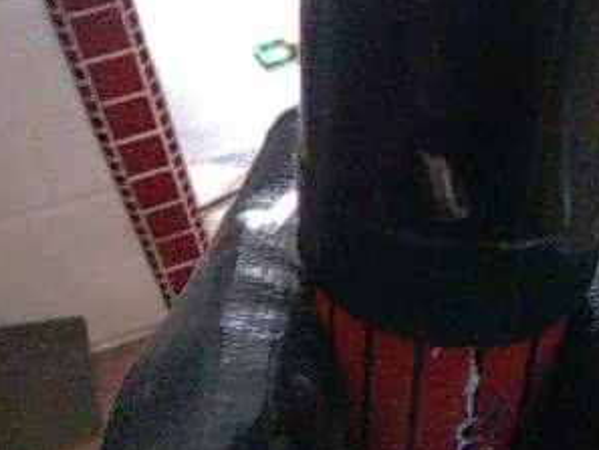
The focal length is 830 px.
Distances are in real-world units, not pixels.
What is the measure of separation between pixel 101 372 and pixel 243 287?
3.379ft

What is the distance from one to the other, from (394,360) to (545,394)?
1.4 centimetres

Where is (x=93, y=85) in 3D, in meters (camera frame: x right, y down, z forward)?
(-0.196, -0.134, 0.792)

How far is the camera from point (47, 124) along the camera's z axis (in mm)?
820

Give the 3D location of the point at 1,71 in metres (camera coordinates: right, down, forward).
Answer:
(-0.275, -0.143, 0.769)

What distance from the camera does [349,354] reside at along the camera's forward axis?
0.065m

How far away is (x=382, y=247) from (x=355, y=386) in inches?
0.55

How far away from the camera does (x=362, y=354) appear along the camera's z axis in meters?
0.064

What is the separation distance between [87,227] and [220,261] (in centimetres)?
88.4

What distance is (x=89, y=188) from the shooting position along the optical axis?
2.912ft

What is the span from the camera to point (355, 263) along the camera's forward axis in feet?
0.198

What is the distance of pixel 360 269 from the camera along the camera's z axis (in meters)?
0.060

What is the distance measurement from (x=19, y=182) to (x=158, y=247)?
0.174 metres

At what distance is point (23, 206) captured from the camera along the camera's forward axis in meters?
0.889

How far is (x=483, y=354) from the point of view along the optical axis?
6.2 cm

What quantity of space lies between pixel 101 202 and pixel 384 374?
86.8cm

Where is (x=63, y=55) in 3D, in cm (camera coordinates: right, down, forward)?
(-21.9, -15.9, 76.9)

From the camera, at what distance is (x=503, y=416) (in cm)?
6.7
